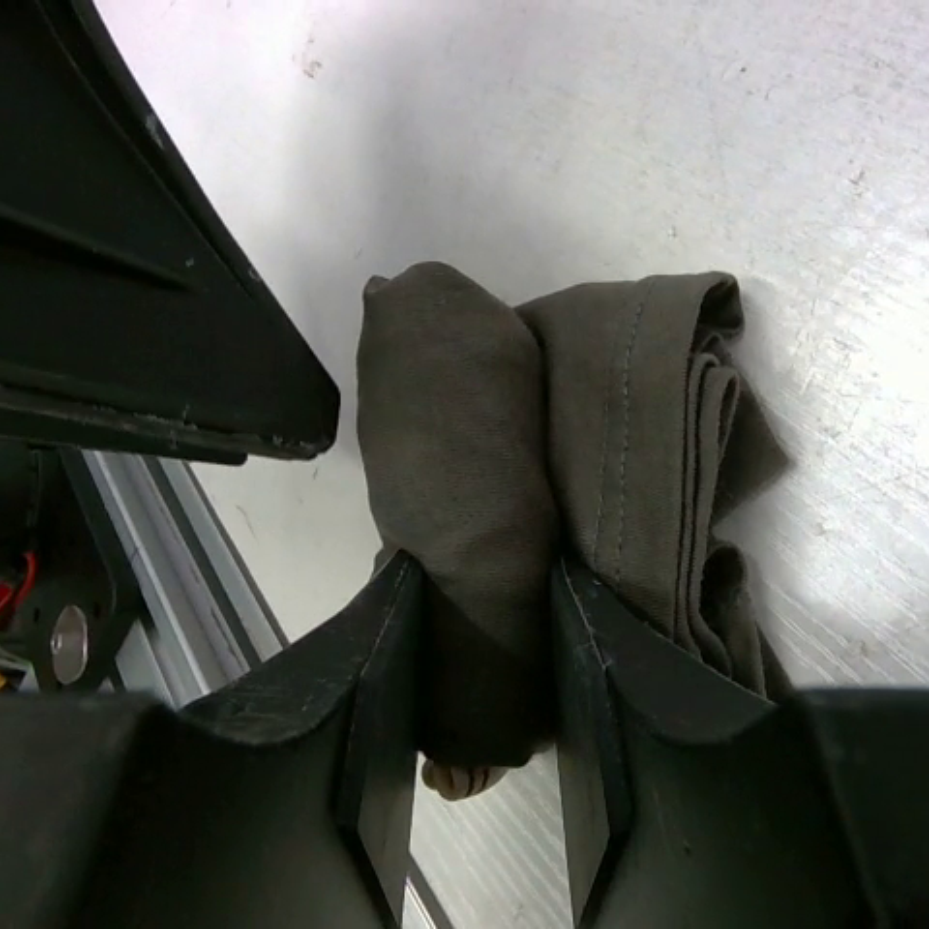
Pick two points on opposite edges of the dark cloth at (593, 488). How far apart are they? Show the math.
Physical size ≈ 7.4 cm
Opposite edges: (382, 532), (779, 451)
Apparent size = √((779 − 382)² + (532 − 451)²) = 405 px
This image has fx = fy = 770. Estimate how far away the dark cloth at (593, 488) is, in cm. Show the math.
Depth = focal length × physical size ÷ apparent size = 770 × 7.4 ÷ 405 = 14.1 cm
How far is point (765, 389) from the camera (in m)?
0.14
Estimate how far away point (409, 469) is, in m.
0.14
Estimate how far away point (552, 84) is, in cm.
18.8
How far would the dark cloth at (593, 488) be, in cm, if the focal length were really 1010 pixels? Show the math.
Depth = focal length × physical size ÷ apparent size = 1010 × 7.4 ÷ 405 = 18.5 cm
